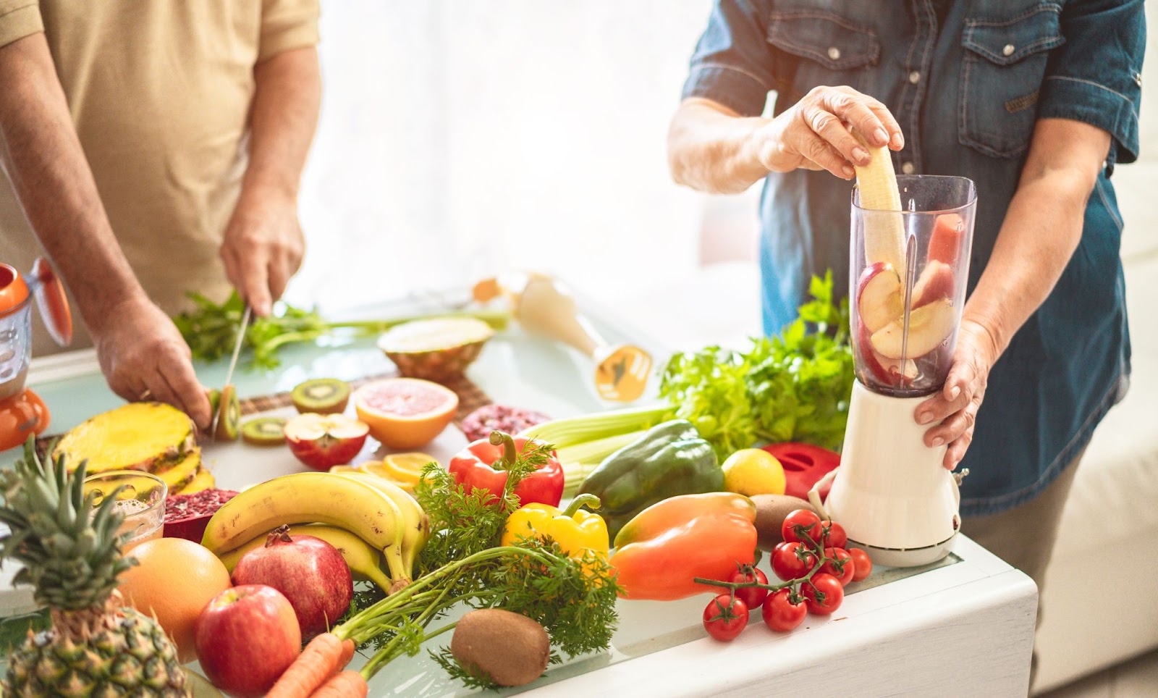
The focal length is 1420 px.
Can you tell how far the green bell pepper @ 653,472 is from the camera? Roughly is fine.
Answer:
4 ft
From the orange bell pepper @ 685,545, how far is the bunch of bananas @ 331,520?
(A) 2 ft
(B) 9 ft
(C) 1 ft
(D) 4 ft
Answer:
(C)
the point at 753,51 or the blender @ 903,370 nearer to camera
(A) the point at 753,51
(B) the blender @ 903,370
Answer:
(B)
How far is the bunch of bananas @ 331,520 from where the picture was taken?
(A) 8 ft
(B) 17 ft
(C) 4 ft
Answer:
(C)
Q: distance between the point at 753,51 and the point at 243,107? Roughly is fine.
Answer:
2 ft
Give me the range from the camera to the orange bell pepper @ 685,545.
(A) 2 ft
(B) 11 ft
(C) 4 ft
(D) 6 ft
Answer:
(C)
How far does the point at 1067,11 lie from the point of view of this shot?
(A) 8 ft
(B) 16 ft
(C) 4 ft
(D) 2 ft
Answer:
(C)
